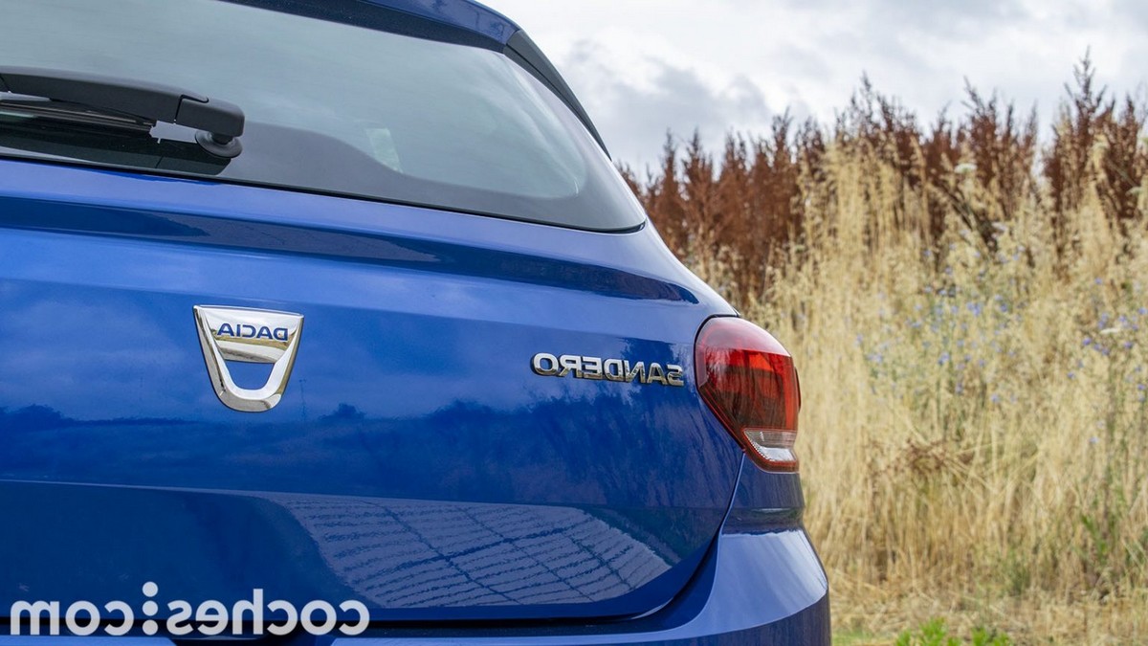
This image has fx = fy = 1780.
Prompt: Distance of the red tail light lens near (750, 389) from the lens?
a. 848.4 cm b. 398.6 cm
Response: b

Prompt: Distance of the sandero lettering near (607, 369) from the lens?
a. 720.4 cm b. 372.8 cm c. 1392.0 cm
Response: b

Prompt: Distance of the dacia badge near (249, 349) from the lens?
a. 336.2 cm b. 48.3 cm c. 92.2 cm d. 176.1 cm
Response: a

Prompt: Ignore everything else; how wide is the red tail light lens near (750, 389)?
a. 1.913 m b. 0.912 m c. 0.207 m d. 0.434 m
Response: c

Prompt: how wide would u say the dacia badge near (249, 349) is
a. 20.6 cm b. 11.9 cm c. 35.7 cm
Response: a

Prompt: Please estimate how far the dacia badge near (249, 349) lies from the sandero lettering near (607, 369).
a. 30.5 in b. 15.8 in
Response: a

